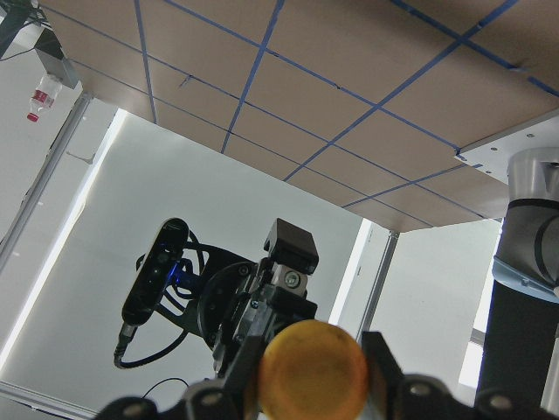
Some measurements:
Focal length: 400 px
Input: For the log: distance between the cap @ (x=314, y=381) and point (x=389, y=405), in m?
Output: Around 0.025 m.
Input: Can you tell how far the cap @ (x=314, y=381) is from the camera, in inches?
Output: The camera is 4.9 in from the cap @ (x=314, y=381).
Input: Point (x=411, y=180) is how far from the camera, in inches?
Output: Its depth is about 40.7 in.
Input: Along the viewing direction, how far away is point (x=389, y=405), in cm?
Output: 10.9 cm.
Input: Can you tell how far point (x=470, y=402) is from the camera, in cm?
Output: That's 10.3 cm.
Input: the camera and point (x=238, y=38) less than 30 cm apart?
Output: no
